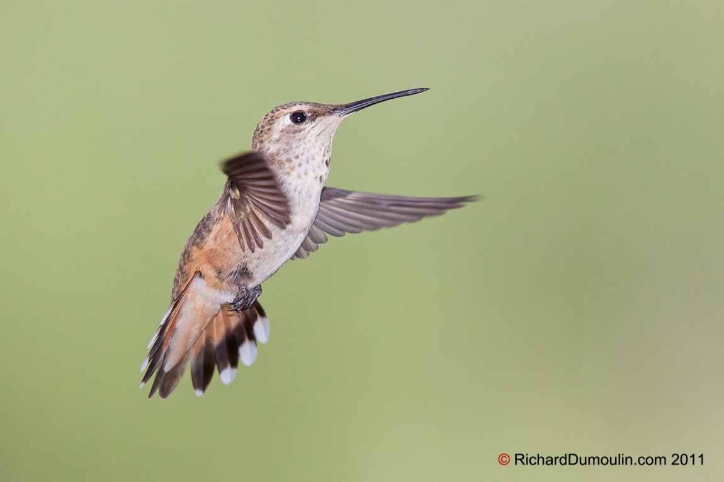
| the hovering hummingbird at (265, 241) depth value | 0.12 m |
